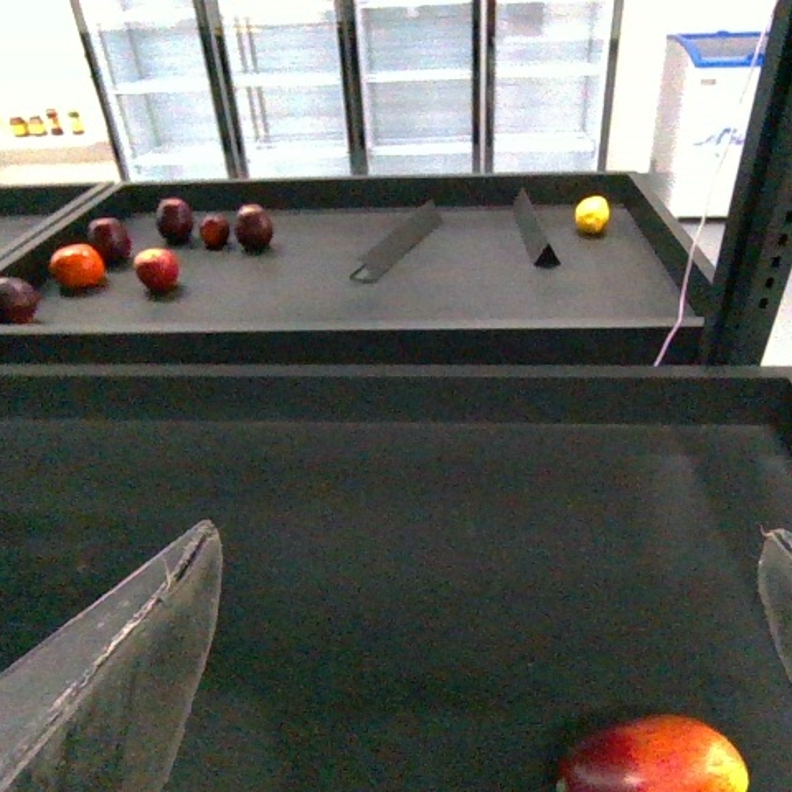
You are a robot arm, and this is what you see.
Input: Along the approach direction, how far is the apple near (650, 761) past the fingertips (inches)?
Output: I'd say 6.6 inches.
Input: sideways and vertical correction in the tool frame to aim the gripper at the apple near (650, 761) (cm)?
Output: Go 12.8 centimeters to the right and 33.3 centimeters down.
